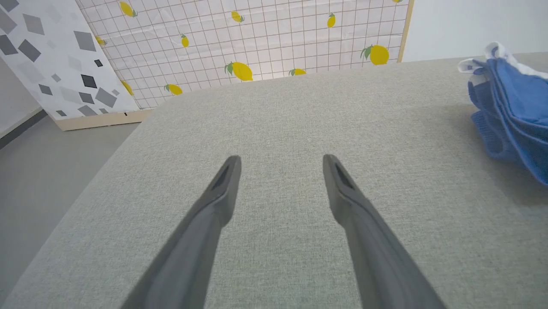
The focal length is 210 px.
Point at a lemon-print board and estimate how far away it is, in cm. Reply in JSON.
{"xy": [183, 46], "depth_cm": 87.2}
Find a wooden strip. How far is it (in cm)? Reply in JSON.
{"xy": [404, 40], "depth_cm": 82.7}
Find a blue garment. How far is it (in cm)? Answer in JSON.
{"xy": [501, 98], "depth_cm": 18.0}
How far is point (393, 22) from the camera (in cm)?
78.9
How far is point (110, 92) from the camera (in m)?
1.026
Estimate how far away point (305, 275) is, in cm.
16.1
